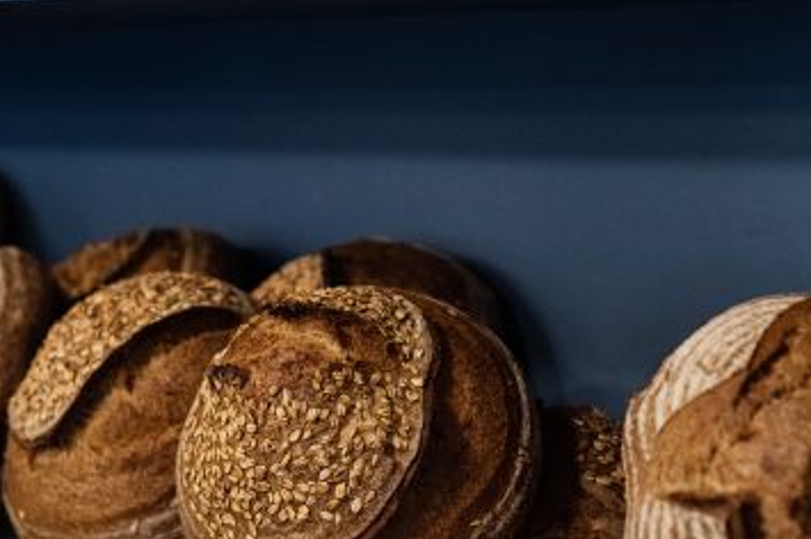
Relative to the camera, the bread loaf near [359, 457] sits at a depth of one hundred eighty-nine centimetres.
